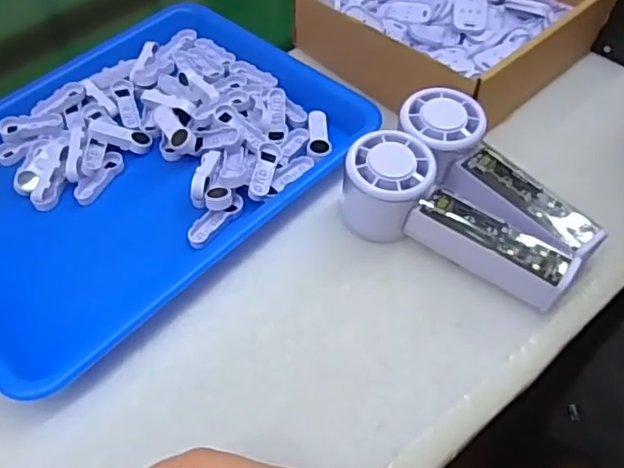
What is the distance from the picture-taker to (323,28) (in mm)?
518

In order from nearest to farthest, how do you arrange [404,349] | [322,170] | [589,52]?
1. [404,349]
2. [322,170]
3. [589,52]

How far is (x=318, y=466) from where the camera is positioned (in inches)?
13.11

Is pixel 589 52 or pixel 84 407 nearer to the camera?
pixel 84 407

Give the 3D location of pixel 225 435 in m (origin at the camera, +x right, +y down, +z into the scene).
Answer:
(-0.050, 0.116, 0.343)

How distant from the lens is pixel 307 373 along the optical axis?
0.368 m

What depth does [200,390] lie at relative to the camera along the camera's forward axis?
14.20 inches

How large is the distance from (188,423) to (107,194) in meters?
0.193

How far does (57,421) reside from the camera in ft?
1.117

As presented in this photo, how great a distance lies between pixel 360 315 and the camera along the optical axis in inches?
15.49

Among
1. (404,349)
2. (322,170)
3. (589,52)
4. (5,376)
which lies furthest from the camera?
(589,52)

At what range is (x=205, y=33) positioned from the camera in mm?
552

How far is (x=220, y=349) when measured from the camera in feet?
1.238

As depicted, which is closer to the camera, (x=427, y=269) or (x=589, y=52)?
(x=427, y=269)

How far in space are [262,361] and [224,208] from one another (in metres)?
0.118

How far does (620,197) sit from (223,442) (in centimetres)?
33.1

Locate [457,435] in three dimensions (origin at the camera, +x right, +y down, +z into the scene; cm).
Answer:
(8.0, 11.3, 35.1)

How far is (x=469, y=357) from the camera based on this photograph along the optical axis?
0.378 m

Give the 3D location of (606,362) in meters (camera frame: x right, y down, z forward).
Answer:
(0.224, 0.098, 0.493)

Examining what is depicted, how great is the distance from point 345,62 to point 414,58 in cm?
7.5

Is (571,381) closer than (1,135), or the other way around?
(1,135)

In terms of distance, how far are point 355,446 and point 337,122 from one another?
25.3 cm
